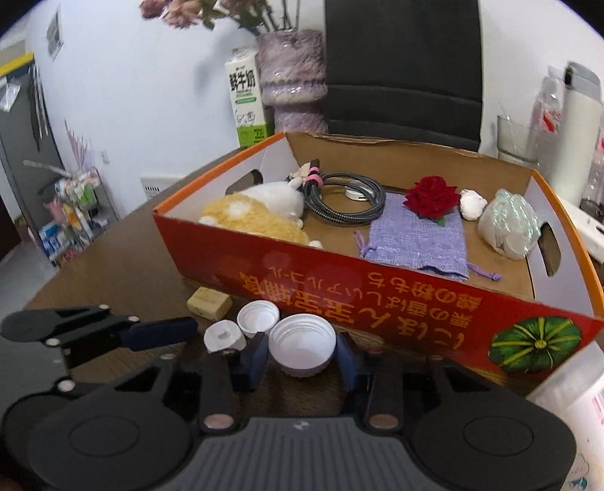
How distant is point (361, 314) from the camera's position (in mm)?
164

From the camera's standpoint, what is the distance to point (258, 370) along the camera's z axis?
10.2 centimetres

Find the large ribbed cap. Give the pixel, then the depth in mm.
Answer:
(302, 345), 153 mm

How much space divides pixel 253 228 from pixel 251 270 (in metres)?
0.04

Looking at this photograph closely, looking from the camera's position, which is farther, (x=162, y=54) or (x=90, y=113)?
(x=90, y=113)

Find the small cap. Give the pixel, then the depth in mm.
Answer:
[224, 336], 182 mm

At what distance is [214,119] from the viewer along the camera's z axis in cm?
68.2

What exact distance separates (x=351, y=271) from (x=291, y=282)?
44 mm

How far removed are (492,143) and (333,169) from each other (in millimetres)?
324

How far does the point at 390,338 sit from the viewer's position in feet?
0.55

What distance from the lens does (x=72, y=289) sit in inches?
10.27

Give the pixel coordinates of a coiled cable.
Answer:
[347,200]

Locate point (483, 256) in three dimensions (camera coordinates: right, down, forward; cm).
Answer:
(16.9, -1.5, 22.4)

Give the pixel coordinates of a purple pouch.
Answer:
[415,234]

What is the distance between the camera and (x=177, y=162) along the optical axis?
2.892 feet

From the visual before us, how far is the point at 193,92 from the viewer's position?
65.2 centimetres

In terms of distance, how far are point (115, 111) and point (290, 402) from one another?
52.45 inches

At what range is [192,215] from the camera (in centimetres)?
23.6

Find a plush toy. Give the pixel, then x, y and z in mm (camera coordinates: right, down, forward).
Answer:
[260,211], at (-34, -48, 217)

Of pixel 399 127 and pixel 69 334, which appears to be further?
pixel 399 127

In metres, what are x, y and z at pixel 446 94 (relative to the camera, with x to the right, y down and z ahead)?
(0.205, -0.255, 0.306)

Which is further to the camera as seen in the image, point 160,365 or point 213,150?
point 213,150
